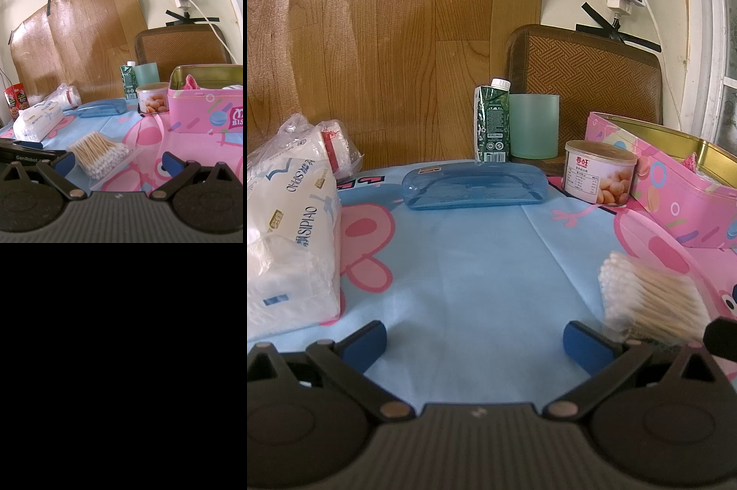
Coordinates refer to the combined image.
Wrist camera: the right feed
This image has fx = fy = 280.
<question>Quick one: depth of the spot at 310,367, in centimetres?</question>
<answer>Looks like 7.3 centimetres.</answer>
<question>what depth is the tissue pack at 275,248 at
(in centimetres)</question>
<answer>Roughly 11.8 centimetres from the viewpoint.</answer>
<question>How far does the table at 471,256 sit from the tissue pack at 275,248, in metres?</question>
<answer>Around 0.137 metres.</answer>
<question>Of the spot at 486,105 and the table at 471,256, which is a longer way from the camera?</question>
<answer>The spot at 486,105, I'd say.</answer>
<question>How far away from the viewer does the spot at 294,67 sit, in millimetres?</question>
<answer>304 millimetres from the camera.</answer>
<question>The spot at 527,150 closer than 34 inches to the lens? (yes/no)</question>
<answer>yes</answer>
